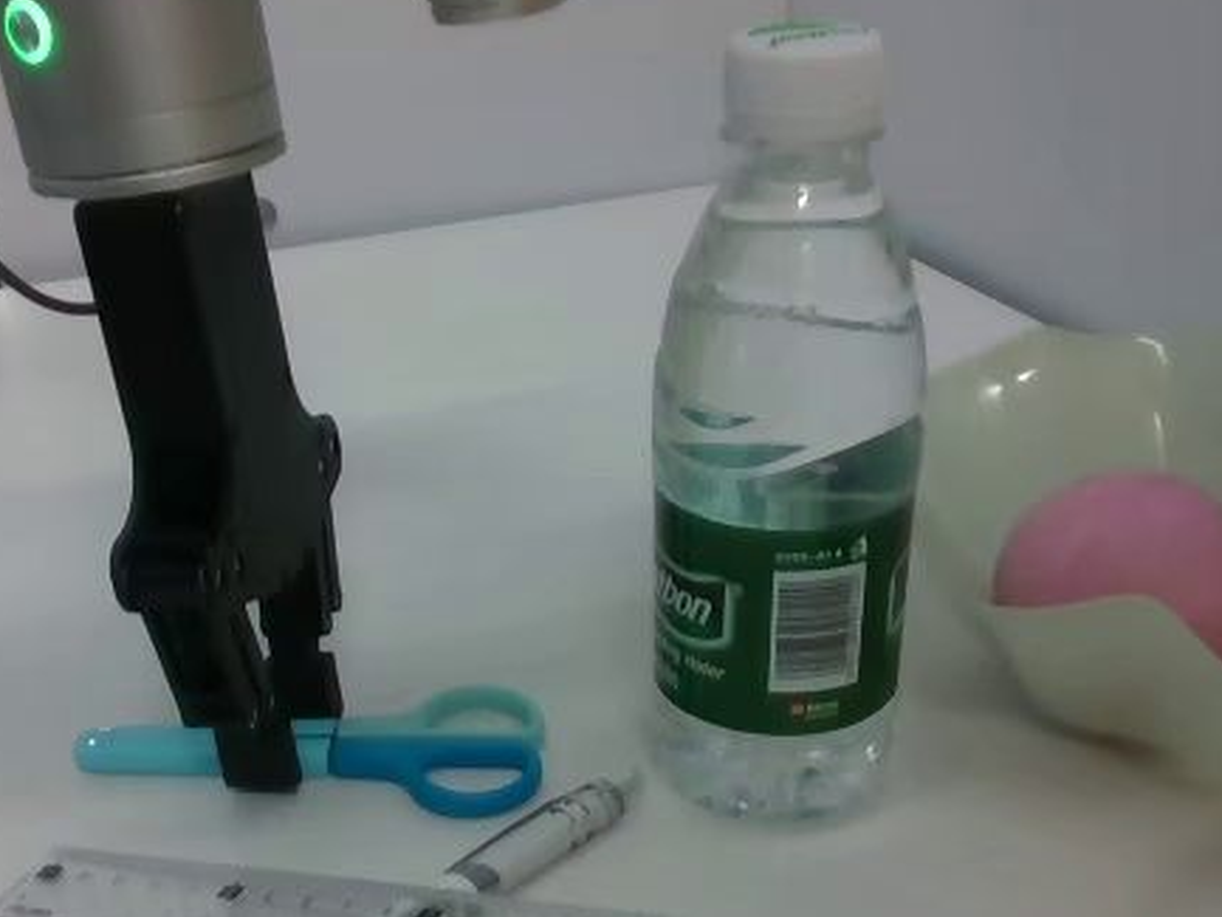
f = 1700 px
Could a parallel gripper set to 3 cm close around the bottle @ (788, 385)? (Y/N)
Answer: N
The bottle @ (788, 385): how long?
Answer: 18 cm
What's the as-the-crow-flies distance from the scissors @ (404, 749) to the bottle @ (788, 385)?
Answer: 14 cm
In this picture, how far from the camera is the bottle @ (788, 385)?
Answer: 36 cm
